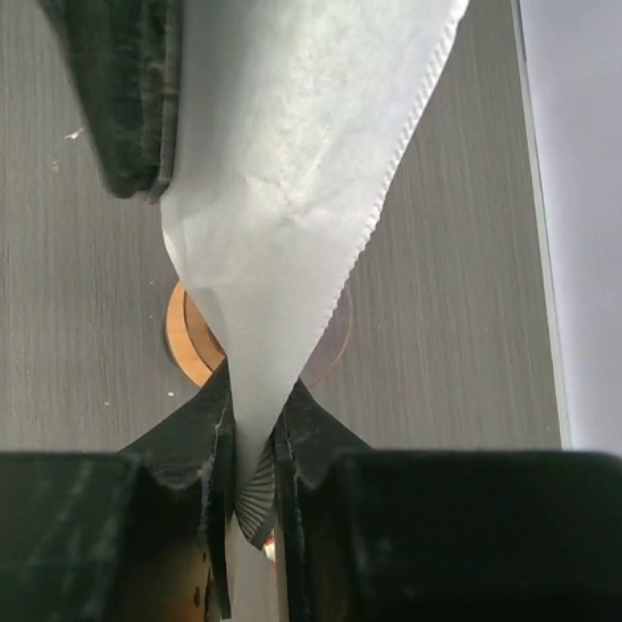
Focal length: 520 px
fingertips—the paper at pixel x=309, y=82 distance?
9.1 cm
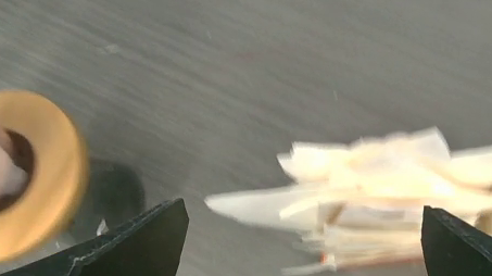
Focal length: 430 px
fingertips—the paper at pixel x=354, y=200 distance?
13.4 cm
